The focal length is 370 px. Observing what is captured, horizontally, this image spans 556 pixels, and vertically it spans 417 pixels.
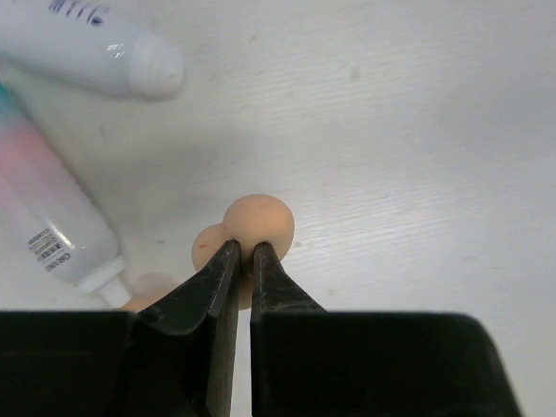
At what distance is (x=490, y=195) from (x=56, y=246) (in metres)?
0.285

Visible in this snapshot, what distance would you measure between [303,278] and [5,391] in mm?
246

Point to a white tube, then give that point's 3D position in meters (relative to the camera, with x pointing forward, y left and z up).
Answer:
[69,39], at (0.190, 0.110, 0.089)

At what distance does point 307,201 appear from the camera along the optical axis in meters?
0.258

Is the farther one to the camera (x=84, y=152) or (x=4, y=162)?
(x=84, y=152)

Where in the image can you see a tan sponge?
[261, 222]

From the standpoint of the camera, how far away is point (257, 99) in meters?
0.242

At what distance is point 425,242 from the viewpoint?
0.271 m

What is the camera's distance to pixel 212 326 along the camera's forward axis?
2.77 inches

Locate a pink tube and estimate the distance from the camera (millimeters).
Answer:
[36,205], 204 millimeters

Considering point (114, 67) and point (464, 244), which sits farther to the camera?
point (464, 244)

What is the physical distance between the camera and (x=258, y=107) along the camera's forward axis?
0.796 feet

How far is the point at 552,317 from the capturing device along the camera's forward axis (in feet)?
0.954

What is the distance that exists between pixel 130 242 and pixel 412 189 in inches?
7.80

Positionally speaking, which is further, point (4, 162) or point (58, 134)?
point (58, 134)

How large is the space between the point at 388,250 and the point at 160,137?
0.176 meters

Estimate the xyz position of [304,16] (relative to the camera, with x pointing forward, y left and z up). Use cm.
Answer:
(23.4, -1.7, 12.1)

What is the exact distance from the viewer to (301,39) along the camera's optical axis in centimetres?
23.6

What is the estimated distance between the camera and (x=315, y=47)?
0.782ft

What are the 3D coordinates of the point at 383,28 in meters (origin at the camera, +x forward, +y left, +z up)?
(0.239, -0.067, 0.114)
